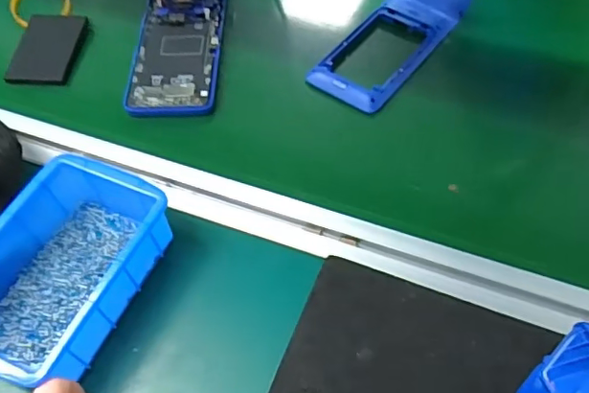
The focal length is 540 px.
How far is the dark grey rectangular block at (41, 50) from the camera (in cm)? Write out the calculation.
Edges: (5, 80), (87, 17)
True span ≈ 10.2 cm
Span in pixels = sqrt((87 - 5)^2 + (80 - 17)^2) = 103 px
Distance = focal length * true span / span in pixels = 540 * 10.2 / 103 = 53.5 cm
